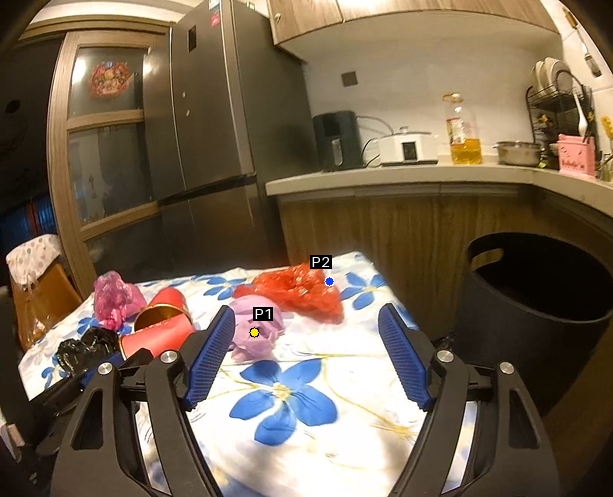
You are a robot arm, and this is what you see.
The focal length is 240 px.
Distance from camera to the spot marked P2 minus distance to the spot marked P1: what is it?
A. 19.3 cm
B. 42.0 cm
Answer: A
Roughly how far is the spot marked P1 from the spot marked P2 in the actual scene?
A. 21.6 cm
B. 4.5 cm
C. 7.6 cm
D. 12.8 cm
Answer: A
